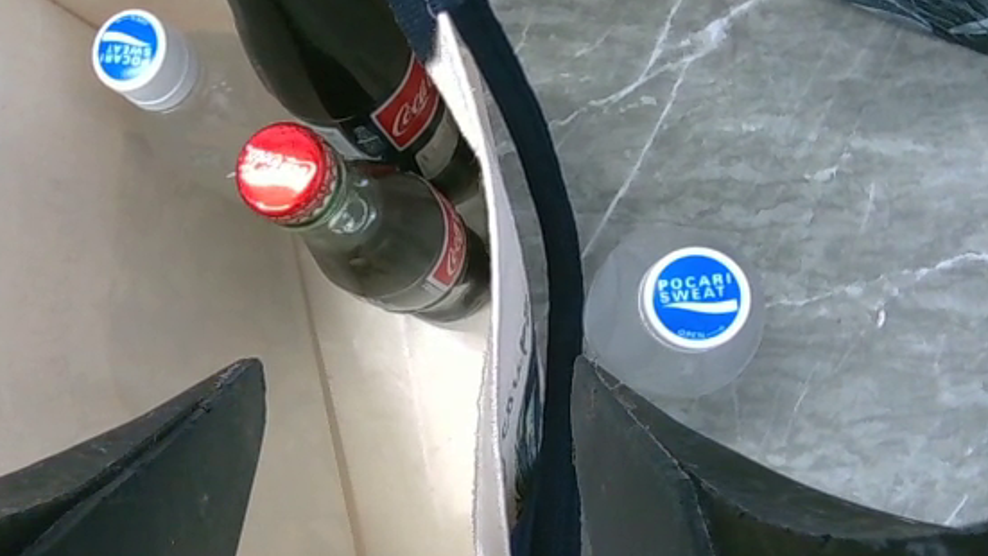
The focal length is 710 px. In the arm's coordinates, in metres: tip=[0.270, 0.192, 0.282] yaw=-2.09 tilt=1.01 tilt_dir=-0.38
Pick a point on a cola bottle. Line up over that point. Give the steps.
Cola bottle: at (391, 241)
Where the gripper would land: (537, 376)
Error right in the picture ≈ -0.033 m
Error up in the picture ≈ 0.048 m
Picture right, in the arm's axes = (cos(yaw), sin(yaw)) = (cos(-2.09), sin(-2.09)) = (-0.496, -0.868)
Picture up, in the arm's axes = (-sin(yaw), cos(yaw)) = (0.868, -0.496)
Move = error right * picture right + error up * picture up = -0.033 * (-0.496, -0.868) + 0.048 * (0.868, -0.496) = (0.058, 0.005) m
Target = tip + move = (0.270, 0.192) + (0.058, 0.005) = (0.328, 0.197) m
Distance to move = sqrt(0.058^2 + 0.005^2) = 0.058 m
Lined up already (within 0.02 m)? 0.058 >= 0.02, so no
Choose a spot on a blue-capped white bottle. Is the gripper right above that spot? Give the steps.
Blue-capped white bottle: at (673, 311)
Where the gripper would land: (537, 376)
Error right in the picture ≈ 0.059 m
Error up in the picture ≈ 0.018 m
Picture right, in the arm's axes = (cos(yaw), sin(yaw)) = (cos(-2.09), sin(-2.09)) = (-0.496, -0.868)
Picture up, in the arm's axes = (-sin(yaw), cos(yaw)) = (0.868, -0.496)
Move = error right * picture right + error up * picture up = 0.059 * (-0.496, -0.868) + 0.018 * (0.868, -0.496) = (-0.014, -0.060) m
Target = tip + move = (0.270, 0.192) + (-0.014, -0.060) = (0.256, 0.132) m
Distance to move = sqrt((-0.014)^2 + (-0.060)^2) = 0.062 m
Lined up (within 0.02 m)? 0.062 >= 0.02, so no
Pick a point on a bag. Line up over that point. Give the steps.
Bag: at (56, 275)
Where the gripper would land: (537, 376)
Error right in the picture ≈ -0.166 m
Error up in the picture ≈ 0.039 m
Picture right, in the arm's axes = (cos(yaw), sin(yaw)) = (cos(-2.09), sin(-2.09)) = (-0.496, -0.868)
Picture up, in the arm's axes = (-sin(yaw), cos(yaw)) = (0.868, -0.496)
Move = error right * picture right + error up * picture up = -0.166 * (-0.496, -0.868) + 0.039 * (0.868, -0.496) = (0.116, 0.125) m
Target = tip + move = (0.270, 0.192) + (0.116, 0.125) = (0.386, 0.317) m
Distance to move = sqrt(0.116^2 + 0.125^2) = 0.171 m
Lined up already (within 0.02 m)? 0.171 >= 0.02, so no
